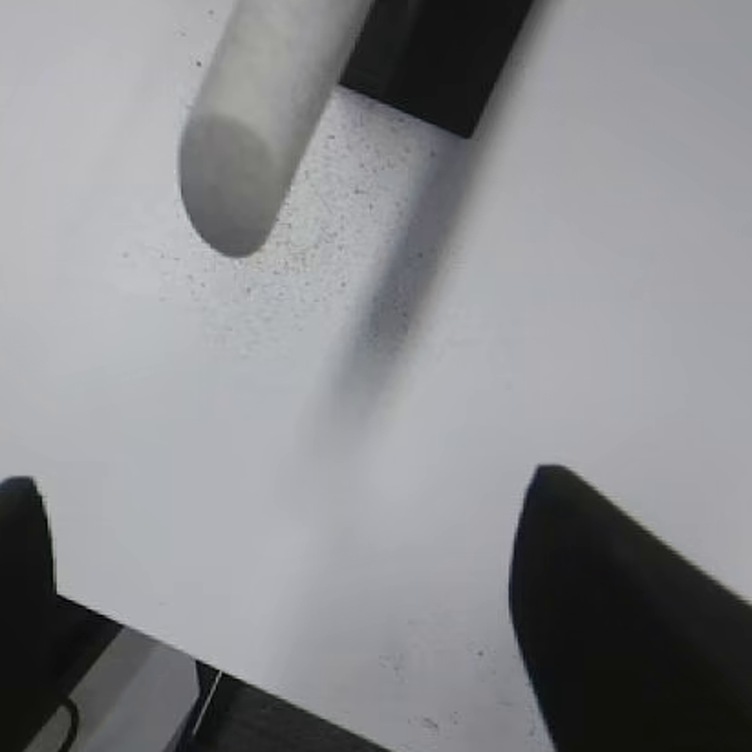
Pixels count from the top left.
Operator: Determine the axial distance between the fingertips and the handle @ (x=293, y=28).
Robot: About 48 millimetres along the axis.
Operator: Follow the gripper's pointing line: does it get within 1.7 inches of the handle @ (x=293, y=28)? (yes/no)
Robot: no
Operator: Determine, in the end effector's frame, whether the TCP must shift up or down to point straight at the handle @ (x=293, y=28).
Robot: The gripper should go up.
